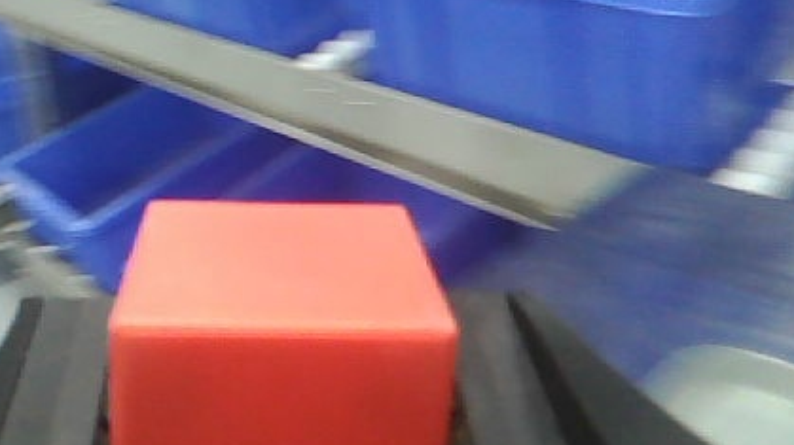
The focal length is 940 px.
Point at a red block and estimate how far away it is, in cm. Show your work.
Position in the image: (283, 409)
Edge pixels: (110, 394), (453, 394)
Apparent size = 453 − 110 = 343 px
True size ≈ 3.1 cm
Depth = focal length × true size ÷ apparent size = 940 × 3.1 ÷ 343 = 8.5 cm
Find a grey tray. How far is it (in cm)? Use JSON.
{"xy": [785, 430], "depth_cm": 45.1}
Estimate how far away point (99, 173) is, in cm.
191.8
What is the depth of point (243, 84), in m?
1.078
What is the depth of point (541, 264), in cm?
62.5
